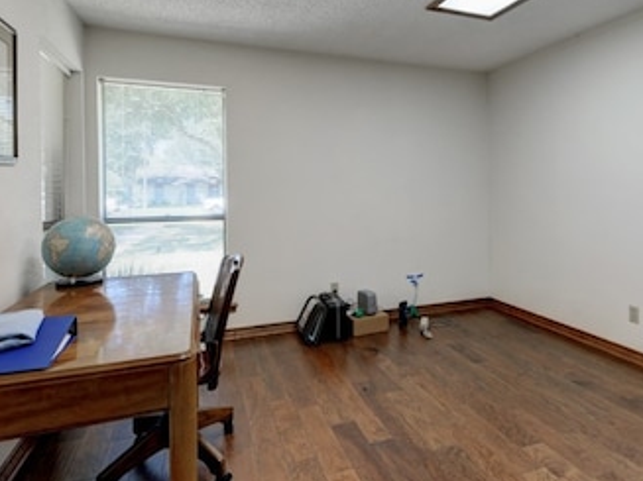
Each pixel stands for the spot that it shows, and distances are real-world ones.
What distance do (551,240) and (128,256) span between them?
11.3 ft

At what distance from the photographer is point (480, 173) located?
14.1 ft

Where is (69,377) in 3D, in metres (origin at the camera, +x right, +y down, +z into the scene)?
(-0.62, 0.34, 1.26)

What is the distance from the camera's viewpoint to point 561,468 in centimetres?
195

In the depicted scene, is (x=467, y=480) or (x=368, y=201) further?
(x=368, y=201)

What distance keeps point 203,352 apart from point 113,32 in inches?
99.7

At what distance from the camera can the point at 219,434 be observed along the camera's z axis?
2450mm

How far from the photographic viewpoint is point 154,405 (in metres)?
1.32

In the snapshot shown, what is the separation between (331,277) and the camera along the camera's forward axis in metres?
4.01

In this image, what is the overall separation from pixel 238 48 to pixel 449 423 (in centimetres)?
311

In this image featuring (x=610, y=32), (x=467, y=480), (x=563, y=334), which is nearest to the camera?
(x=467, y=480)

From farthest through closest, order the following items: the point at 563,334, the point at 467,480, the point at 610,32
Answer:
the point at 563,334 → the point at 610,32 → the point at 467,480

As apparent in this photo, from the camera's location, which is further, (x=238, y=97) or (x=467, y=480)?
(x=238, y=97)

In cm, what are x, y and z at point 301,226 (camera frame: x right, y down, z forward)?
(-13, -15, 387)

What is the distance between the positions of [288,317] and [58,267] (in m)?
2.00

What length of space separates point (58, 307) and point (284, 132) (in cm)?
224

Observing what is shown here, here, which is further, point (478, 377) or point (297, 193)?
point (297, 193)

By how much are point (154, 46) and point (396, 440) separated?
3172 millimetres

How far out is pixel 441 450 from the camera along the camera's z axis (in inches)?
84.7

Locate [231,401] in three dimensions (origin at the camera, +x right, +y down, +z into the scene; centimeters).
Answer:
(-49, 91, 279)

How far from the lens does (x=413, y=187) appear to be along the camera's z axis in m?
4.13

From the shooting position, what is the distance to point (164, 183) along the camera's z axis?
3585 millimetres

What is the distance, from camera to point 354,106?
3.88 metres
